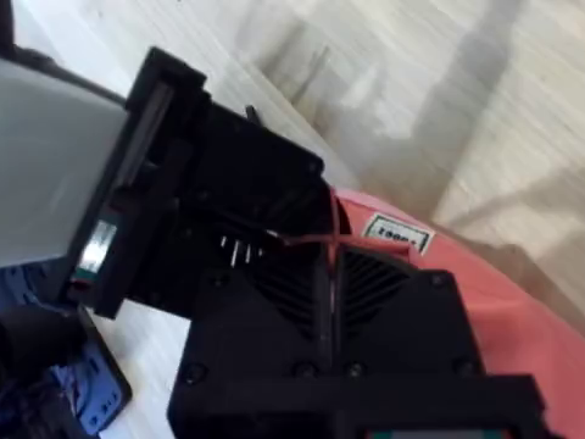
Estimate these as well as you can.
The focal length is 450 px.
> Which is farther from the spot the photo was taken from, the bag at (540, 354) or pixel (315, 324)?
the bag at (540, 354)
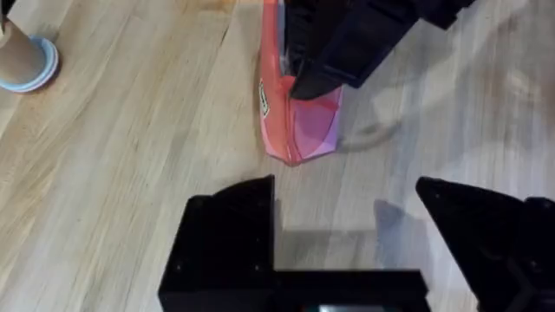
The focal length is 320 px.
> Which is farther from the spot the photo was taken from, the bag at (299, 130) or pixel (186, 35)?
pixel (186, 35)
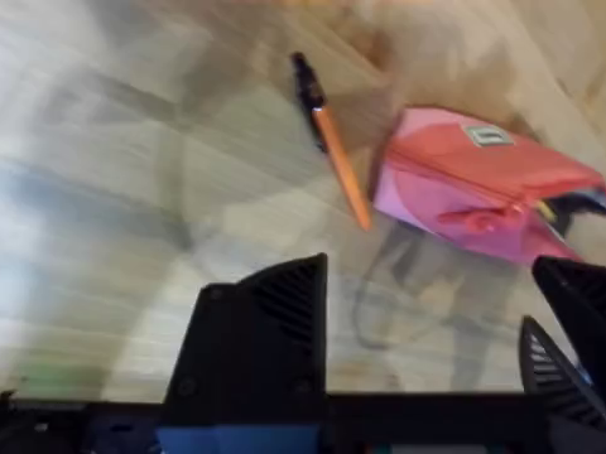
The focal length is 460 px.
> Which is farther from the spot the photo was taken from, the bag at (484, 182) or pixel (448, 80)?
pixel (448, 80)
